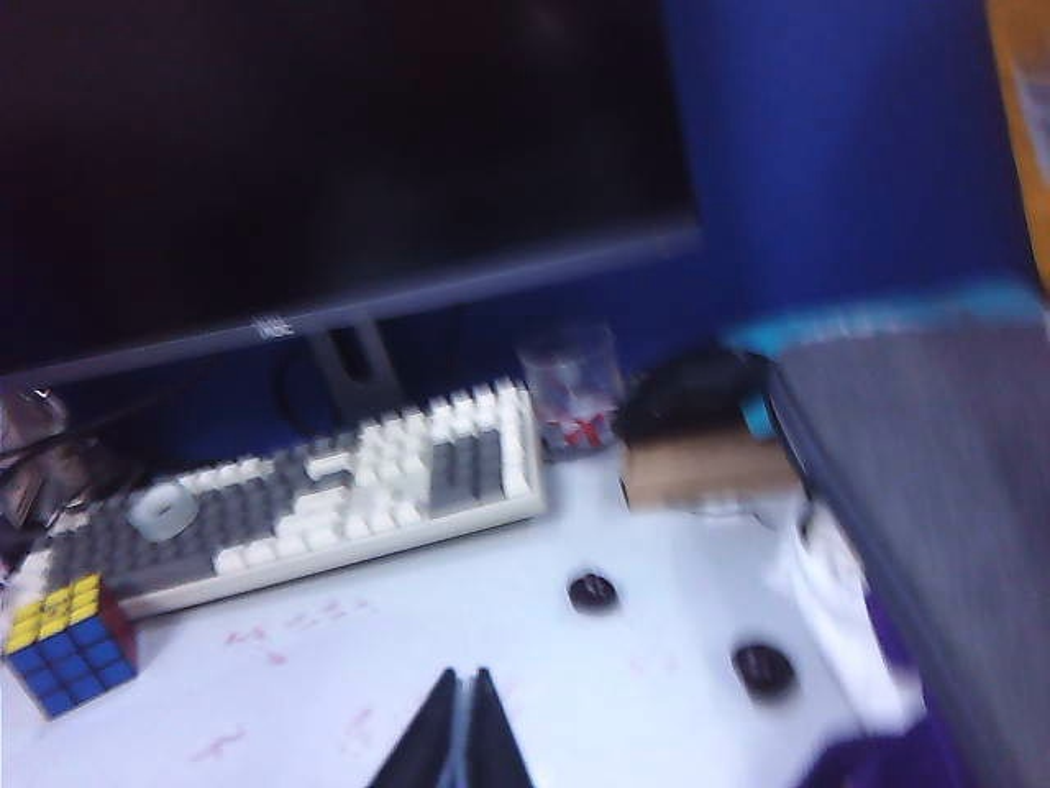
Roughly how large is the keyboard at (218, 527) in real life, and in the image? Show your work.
Actual size ~ 44.0 cm
Endpoints: (12, 583), (537, 443)
Size in pixels = sqrt((537 - 12)**2 + (583 - 443)**2) = 543 px
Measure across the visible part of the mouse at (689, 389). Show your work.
Actual size ~ 5.5 cm
Endpoints: (682, 353), (698, 429)
Size in pixels = sqrt((698 - 682)**2 + (429 - 353)**2) = 78 px
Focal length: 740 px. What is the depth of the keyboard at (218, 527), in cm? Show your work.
Depth = focal length * actual size / size in pixels = 740 * 44.0 / 543 = 60.0 cm
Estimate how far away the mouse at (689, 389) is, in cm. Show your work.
Depth = focal length * actual size / size in pixels = 740 * 5.5 / 78 = 52.2 cm
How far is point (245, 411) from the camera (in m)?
0.748
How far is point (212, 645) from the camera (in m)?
0.523
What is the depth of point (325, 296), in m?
0.532
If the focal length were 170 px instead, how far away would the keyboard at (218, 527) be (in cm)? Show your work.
Depth = focal length * actual size / size in pixels = 170 * 44.0 / 543 = 13.8 cm
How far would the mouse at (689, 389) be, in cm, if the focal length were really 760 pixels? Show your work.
Depth = focal length * actual size / size in pixels = 760 * 5.5 / 78 = 53.6 cm
